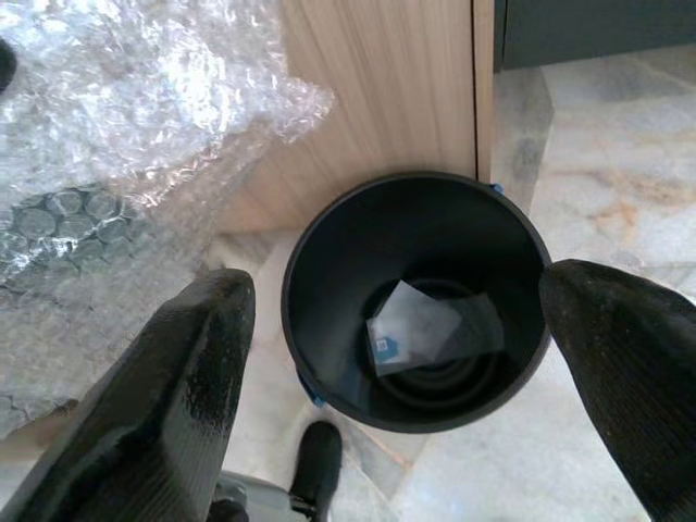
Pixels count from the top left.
The distance from the camera to pixel (436, 66) is 38.6 centimeters.
Pixel (131, 63) is at a depth of 15.4 centimeters.
Measured point to point, pixel (596, 303) and pixel (131, 63) are 16.2 centimeters apart.
Out of pixel (613, 213) and pixel (47, 249), closest to the camera is pixel (47, 249).
The camera sees pixel (294, 162) at a depth of 54.6 centimeters.
From the viewpoint of this photo, pixel (52, 245) is 15.4 centimeters away.
Pixel (596, 303) has a depth from the camera of 8.0 centimeters.
